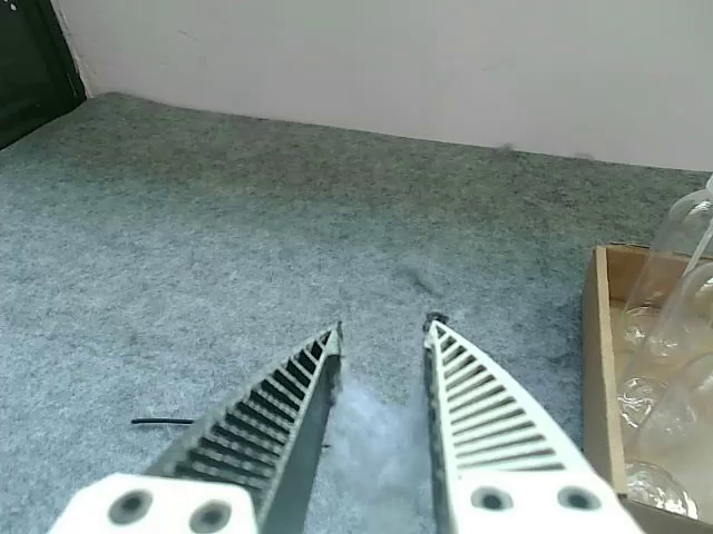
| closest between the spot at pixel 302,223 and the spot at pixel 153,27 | the spot at pixel 302,223 |
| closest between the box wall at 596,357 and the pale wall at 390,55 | the box wall |
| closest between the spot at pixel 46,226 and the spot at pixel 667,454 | the spot at pixel 667,454 |
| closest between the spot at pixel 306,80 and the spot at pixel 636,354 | the spot at pixel 636,354 |
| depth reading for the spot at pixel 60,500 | 0.24 meters |
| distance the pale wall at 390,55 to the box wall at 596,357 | 0.30 meters |
